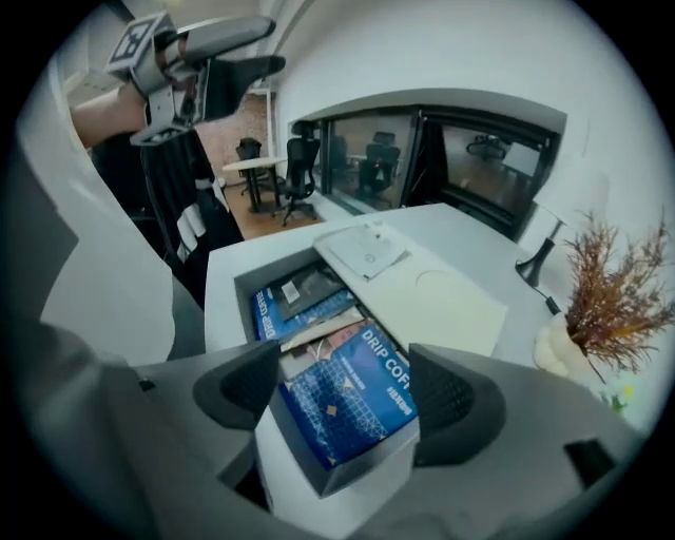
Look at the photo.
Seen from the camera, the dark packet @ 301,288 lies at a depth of 19.9 cm.
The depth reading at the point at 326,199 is 238.8 cm.
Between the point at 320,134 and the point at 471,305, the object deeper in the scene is the point at 320,134.
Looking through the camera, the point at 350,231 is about 23.0 cm away.
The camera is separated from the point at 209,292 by 21.9 cm.
